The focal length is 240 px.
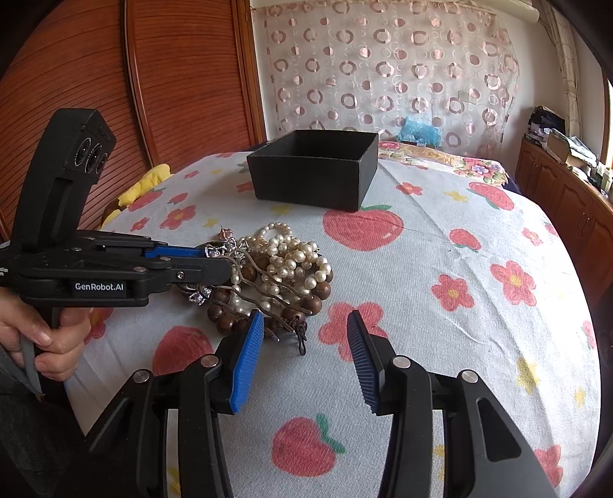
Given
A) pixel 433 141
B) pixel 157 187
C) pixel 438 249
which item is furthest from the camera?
pixel 433 141

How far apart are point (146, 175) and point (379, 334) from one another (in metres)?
0.75

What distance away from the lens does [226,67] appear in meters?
0.92

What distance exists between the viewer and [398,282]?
0.538ft

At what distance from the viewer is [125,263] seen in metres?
0.10

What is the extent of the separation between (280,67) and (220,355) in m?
2.45

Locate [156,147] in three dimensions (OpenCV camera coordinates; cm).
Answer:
(-61.7, -45.8, 75.8)

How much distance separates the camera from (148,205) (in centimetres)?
33.0

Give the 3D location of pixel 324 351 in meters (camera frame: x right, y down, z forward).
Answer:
(0.011, 0.055, 0.132)

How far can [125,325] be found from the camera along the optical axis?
0.504ft

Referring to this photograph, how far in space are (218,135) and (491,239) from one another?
1.26m

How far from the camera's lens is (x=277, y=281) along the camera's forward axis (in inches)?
6.19

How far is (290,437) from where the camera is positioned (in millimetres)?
95

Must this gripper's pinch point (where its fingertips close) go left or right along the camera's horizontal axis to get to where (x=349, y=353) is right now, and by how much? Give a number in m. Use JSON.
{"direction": "right", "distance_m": 0.025}

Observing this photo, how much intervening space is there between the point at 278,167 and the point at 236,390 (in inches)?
8.61

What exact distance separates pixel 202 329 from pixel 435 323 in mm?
160

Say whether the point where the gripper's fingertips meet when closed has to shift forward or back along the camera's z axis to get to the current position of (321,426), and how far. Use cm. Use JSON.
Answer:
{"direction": "back", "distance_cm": 3.0}

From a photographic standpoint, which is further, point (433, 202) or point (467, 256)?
point (433, 202)

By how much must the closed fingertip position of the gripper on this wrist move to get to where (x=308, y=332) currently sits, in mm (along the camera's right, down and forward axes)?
(1, 10, 14)

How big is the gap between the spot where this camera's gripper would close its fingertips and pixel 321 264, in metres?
0.04

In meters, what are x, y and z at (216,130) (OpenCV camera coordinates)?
(-0.462, -0.668, 1.039)

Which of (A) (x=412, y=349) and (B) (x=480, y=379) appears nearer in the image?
(B) (x=480, y=379)

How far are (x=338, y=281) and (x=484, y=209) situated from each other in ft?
0.72

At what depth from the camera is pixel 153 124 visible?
2.287ft

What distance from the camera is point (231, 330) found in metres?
0.14

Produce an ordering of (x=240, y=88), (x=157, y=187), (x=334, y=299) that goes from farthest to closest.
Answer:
(x=240, y=88)
(x=157, y=187)
(x=334, y=299)
